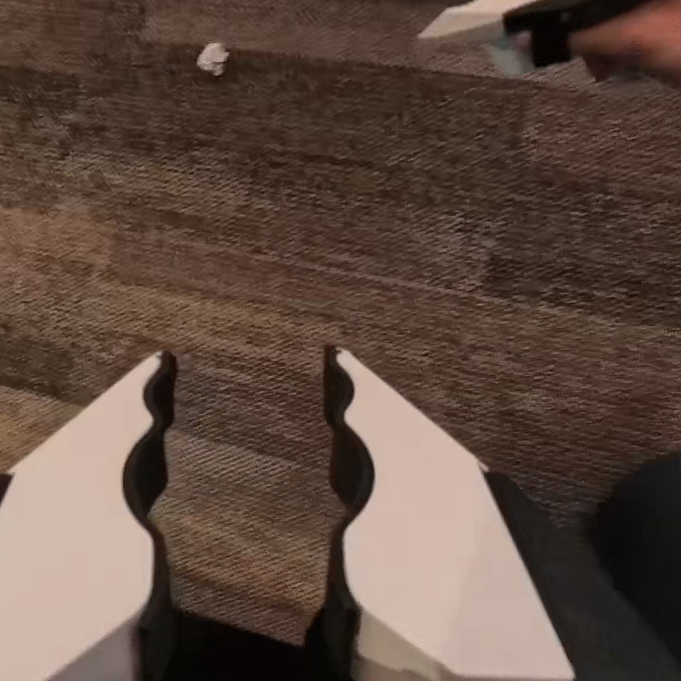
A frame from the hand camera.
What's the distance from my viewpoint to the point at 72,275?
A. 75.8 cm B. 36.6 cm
A.
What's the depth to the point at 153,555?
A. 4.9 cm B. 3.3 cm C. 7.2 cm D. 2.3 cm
C.
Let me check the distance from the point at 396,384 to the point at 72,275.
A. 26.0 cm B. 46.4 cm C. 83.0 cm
B.
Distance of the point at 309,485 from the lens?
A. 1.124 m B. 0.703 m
B.
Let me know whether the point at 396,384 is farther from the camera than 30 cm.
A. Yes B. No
A.
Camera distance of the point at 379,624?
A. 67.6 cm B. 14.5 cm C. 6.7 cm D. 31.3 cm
C.
